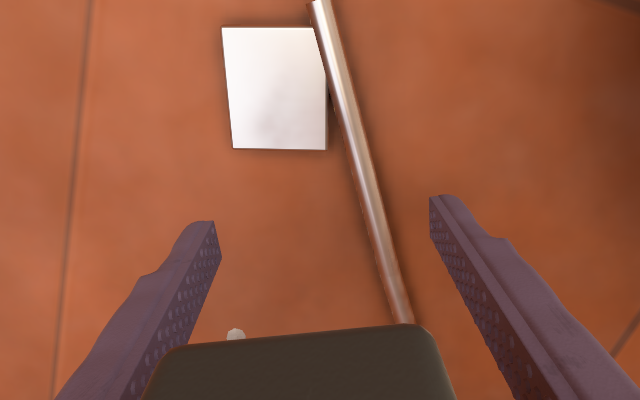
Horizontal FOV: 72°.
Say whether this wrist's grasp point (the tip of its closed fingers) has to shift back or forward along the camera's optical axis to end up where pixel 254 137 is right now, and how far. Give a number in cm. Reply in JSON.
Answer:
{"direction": "forward", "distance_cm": 5.1}

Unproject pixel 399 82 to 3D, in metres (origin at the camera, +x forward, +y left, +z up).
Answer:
(0.215, -0.039, 0.058)

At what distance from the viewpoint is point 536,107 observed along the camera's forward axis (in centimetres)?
22.0

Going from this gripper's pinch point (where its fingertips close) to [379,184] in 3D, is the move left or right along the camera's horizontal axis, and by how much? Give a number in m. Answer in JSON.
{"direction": "right", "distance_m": 0.031}

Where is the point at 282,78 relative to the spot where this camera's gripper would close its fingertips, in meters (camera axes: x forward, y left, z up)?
(0.037, 0.019, 0.068)

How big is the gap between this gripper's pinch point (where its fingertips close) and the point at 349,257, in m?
0.088

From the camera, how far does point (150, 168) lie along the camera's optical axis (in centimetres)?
23.1

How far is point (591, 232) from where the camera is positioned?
0.247 metres

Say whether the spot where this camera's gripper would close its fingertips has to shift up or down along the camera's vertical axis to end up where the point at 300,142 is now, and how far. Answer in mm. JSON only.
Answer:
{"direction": "up", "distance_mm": 39}

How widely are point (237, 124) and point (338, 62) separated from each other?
58mm

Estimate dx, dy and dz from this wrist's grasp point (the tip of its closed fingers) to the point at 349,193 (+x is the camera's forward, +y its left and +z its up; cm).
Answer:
(6.9, -1.5, 1.4)

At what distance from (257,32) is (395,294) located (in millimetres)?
156

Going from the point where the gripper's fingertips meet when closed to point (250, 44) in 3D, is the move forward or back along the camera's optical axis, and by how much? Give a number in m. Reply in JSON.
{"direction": "forward", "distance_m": 0.031}

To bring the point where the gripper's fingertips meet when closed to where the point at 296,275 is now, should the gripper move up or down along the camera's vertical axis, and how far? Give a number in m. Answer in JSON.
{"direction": "down", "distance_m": 0.034}

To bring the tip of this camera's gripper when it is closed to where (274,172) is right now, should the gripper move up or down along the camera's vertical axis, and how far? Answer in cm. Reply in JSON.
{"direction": "up", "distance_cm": 2.5}

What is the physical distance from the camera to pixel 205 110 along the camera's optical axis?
220 mm

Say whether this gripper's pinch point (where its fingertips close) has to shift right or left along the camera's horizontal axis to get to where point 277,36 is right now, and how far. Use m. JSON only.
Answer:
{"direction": "left", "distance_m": 0.020}

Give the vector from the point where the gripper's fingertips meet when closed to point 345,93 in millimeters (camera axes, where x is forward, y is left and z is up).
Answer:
(34, -11, 60)

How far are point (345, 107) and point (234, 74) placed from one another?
0.179 feet

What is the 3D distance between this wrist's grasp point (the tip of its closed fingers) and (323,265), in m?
0.090
